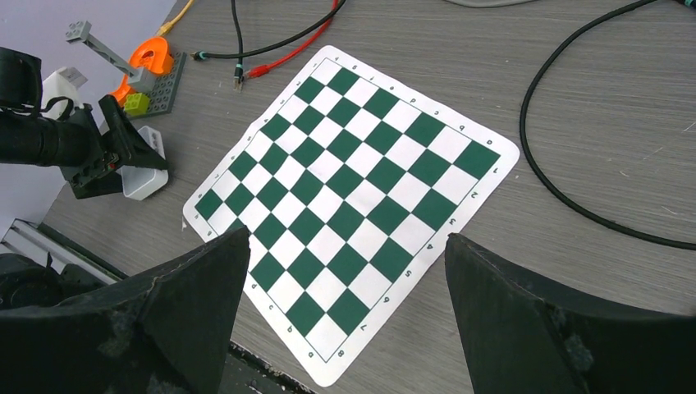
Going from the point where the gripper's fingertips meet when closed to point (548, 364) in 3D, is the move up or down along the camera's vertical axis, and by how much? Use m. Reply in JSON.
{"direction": "down", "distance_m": 0.017}

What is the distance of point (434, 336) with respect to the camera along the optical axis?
35.3 centimetres

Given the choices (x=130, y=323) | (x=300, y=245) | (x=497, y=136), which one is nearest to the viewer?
(x=130, y=323)

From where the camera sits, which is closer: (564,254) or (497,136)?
(564,254)

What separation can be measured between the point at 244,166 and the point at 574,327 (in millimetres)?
494

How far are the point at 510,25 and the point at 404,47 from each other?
135mm

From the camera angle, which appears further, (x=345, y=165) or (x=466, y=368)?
(x=345, y=165)

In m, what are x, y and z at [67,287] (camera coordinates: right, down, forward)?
(-0.373, 0.118, 0.463)

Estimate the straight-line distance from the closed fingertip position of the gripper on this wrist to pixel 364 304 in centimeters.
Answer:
25.8

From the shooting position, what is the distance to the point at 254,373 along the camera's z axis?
0.403 meters

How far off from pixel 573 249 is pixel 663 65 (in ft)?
0.723

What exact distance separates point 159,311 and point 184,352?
0.019 metres

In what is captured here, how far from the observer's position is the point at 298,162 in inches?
18.95

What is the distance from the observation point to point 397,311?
1.227 feet

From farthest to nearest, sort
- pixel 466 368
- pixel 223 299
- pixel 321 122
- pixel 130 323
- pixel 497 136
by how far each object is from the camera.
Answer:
pixel 321 122 > pixel 497 136 > pixel 466 368 > pixel 223 299 > pixel 130 323

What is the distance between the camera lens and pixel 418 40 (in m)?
0.484

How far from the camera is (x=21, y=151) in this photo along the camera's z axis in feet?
1.263

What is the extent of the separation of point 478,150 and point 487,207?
2.67 inches

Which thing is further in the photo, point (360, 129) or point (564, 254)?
point (360, 129)

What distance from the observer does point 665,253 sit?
312 millimetres

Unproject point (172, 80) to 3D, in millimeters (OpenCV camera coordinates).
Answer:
(-318, -212, 630)

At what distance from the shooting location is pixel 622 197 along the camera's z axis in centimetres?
33.8

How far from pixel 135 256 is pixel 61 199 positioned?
0.810ft

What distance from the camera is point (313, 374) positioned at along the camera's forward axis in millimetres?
380

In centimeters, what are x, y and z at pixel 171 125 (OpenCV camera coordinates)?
(-30.6, -12.4, 60.2)

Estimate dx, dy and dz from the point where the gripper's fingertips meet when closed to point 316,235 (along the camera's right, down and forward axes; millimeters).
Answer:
(-38, 28, 285)

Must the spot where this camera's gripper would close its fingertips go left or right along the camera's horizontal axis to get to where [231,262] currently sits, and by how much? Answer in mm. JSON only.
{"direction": "left", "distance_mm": 40}
